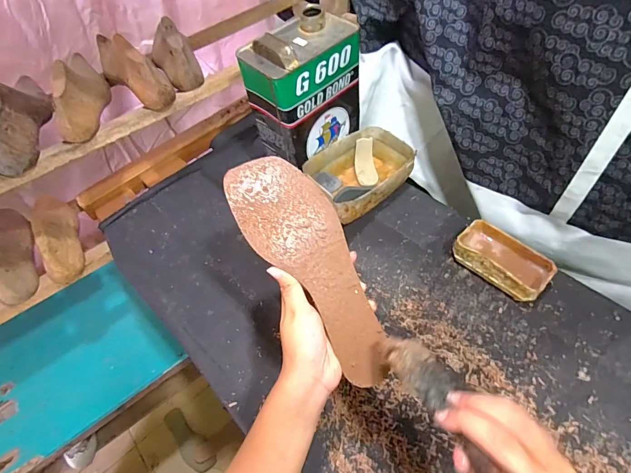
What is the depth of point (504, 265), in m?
0.50
